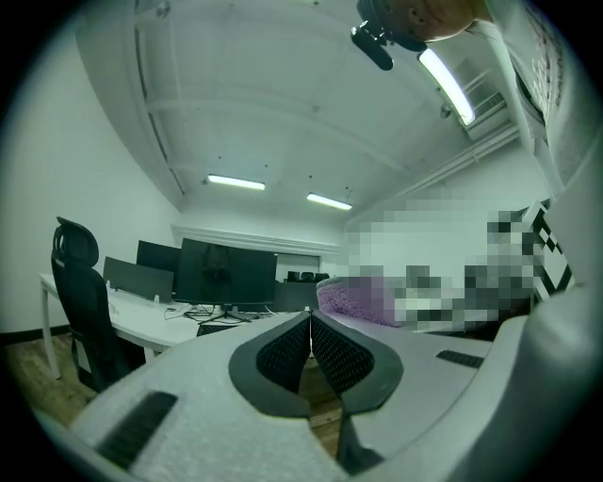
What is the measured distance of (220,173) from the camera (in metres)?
3.062

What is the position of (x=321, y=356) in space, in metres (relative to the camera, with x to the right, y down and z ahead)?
(0.010, 0.083, 0.086)

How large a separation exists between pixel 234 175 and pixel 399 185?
14.128 feet

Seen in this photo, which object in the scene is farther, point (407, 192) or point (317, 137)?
point (407, 192)

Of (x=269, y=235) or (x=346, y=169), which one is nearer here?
(x=346, y=169)

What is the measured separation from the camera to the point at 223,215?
3620mm

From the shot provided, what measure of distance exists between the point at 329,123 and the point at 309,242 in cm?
302.9

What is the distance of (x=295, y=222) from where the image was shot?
14.008 ft

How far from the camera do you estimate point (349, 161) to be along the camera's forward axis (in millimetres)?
2767

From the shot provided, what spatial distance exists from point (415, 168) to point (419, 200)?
78.5 centimetres

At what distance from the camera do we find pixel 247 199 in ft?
12.969

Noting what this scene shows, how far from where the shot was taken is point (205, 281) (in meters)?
0.708

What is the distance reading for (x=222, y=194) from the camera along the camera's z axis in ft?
12.243

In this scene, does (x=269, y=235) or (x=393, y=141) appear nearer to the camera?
(x=393, y=141)

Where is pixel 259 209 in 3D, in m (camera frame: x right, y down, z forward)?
(-1.388, -0.931, 3.990)

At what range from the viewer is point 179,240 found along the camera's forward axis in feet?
10.066

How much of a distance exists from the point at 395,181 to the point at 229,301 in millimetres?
4081
